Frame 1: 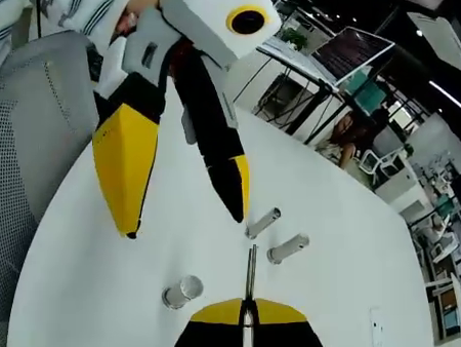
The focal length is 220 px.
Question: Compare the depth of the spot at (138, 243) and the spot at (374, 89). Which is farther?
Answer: The spot at (374, 89).

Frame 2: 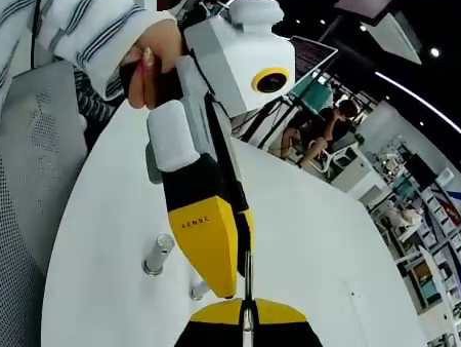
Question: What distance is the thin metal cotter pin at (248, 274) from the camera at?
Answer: Approx. 12.1 centimeters.

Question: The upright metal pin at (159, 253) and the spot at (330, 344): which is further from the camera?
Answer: The spot at (330, 344).

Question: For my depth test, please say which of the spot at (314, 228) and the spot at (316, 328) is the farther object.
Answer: The spot at (314, 228).

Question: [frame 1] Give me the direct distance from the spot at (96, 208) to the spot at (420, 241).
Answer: Approx. 451.0 centimeters.

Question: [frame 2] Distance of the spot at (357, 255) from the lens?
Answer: Approx. 55.7 centimeters.

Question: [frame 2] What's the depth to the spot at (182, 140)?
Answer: Approx. 10.5 centimeters.

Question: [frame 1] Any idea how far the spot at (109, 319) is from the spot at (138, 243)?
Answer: Approx. 9.0 centimeters.

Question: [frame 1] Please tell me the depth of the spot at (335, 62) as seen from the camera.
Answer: Approx. 57.1 centimeters.

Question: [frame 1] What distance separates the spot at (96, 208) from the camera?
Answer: Approx. 21.5 centimeters.

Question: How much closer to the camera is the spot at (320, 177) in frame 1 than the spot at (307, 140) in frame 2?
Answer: 178.7 centimeters.

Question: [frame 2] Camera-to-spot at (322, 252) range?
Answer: Approx. 46.3 centimeters.

